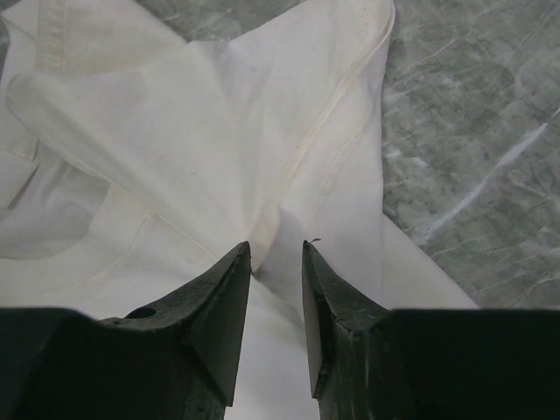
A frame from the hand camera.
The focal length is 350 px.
Relative to my gripper, is the cloth at (222, 143) on the left or the right?
Answer: left
How far forward of the tool tip is the cloth at (222, 143), along the tool axis?
Answer: approx. 2 inches
